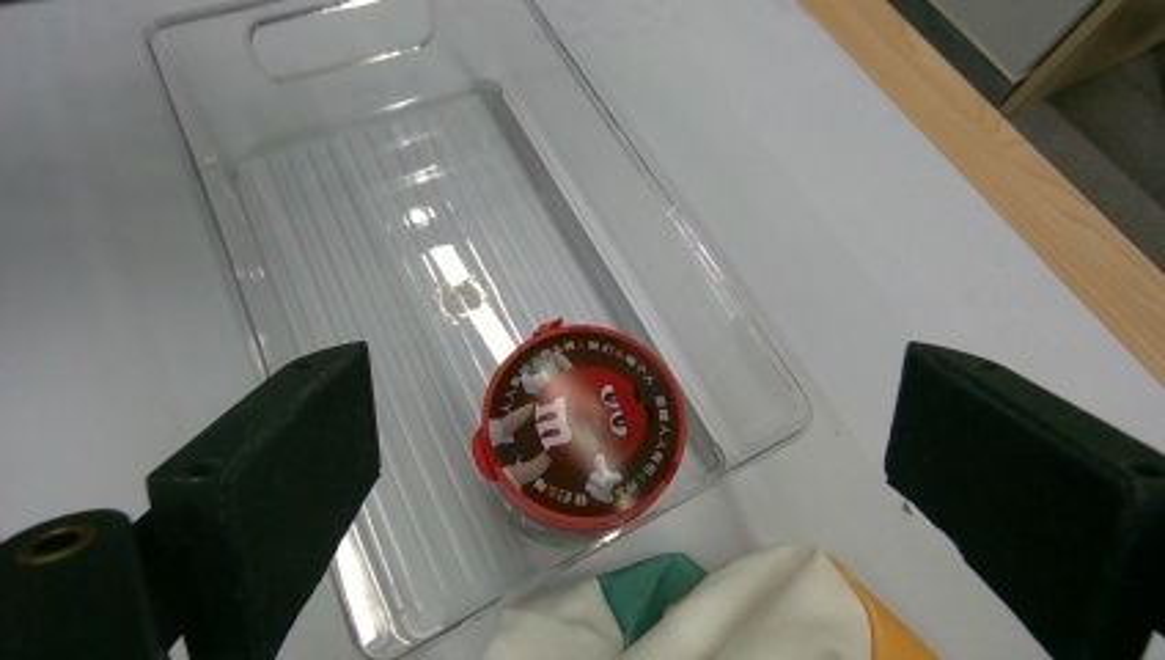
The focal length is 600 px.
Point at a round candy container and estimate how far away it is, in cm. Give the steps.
Pixel: (581, 438)
Opposite edges: (510, 499), (654, 355)
Apparent size = sqrt((654 - 510)^2 + (499 - 355)^2) = 204 px
Physical size: about 6.4 cm
Depth = focal length * physical size / apparent size = 600 * 6.4 / 204 = 18.8 cm
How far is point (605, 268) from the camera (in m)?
0.30
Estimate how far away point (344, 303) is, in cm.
27.5
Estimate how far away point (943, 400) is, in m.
0.08
